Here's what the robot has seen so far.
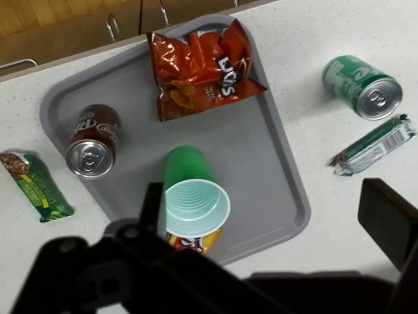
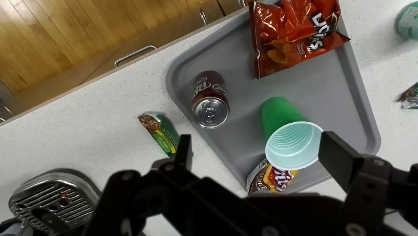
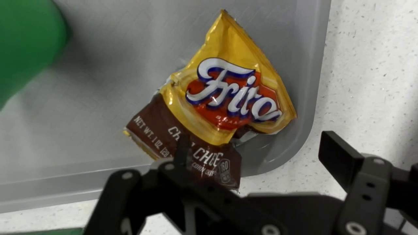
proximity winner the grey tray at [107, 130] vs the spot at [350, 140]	the grey tray at [107, 130]
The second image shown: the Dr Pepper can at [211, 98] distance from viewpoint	0.336 m
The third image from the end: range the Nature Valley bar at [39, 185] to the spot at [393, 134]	0.535 m
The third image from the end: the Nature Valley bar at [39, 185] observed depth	0.514 m
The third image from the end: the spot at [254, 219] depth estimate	0.635 m
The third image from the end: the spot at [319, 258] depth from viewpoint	0.714 m
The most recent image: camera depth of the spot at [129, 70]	0.192 m
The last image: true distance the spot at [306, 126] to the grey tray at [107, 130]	0.183 m
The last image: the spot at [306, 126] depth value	0.227 m
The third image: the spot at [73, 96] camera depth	0.193 m
